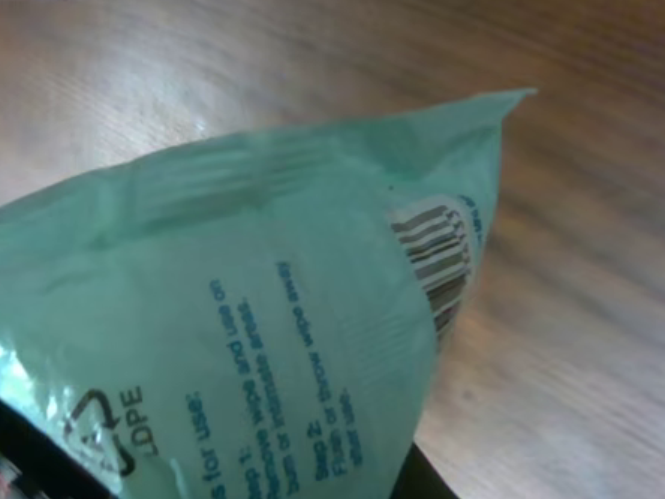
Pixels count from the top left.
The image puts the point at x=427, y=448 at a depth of 6.1 inches.
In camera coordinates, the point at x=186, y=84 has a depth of 5.0 inches.
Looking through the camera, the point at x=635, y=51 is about 3.3 inches away.
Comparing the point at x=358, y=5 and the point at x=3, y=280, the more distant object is the point at x=358, y=5.
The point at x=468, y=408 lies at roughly 5.4 inches from the camera.
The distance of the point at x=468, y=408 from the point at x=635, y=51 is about 3.7 inches.
